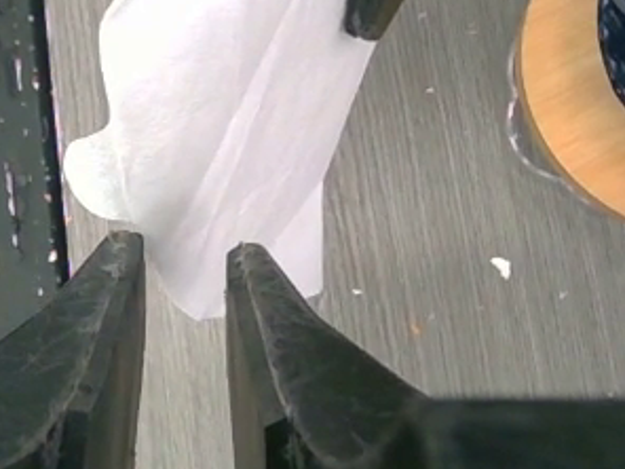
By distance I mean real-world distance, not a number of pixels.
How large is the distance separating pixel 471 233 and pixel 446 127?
48 millimetres

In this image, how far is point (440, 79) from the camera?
0.414 meters

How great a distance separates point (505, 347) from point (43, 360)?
337mm

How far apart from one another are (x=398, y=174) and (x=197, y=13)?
26.6 cm

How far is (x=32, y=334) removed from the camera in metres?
0.100

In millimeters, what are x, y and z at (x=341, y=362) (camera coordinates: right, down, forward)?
(3, 13, 95)

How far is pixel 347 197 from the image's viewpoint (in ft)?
1.355

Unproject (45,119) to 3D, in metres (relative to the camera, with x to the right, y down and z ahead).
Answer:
(-0.127, -0.054, 0.419)

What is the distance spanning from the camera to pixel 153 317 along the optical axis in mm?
413

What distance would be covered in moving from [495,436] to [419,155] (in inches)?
15.03

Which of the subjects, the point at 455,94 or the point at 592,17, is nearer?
the point at 592,17

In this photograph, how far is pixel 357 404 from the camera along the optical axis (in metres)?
0.084

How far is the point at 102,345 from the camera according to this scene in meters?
0.098

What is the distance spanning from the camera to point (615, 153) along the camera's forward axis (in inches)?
12.28

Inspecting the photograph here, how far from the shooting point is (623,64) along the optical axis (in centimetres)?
32.0
